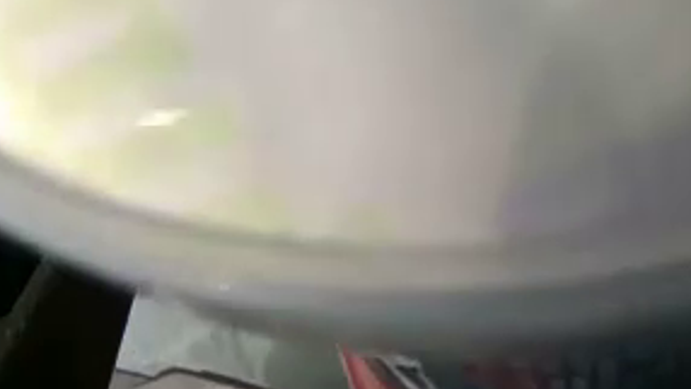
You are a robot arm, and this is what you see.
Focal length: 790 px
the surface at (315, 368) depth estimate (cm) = 114.6
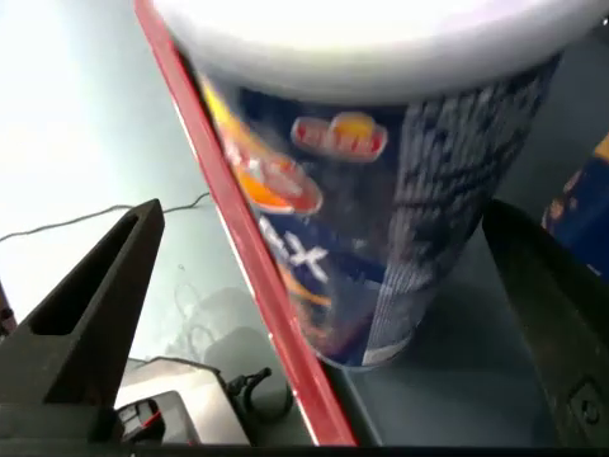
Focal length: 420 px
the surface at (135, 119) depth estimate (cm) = 153.0
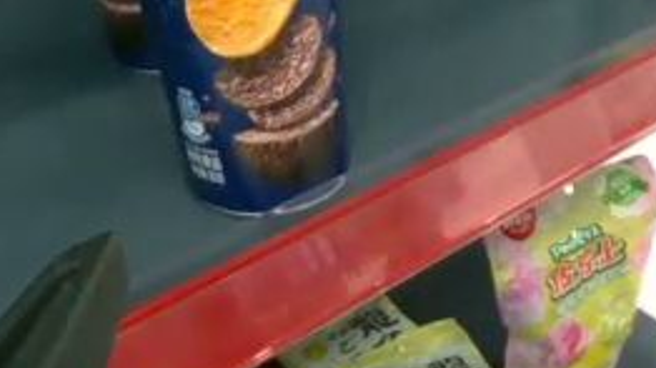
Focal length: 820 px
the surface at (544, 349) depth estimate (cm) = 70.1
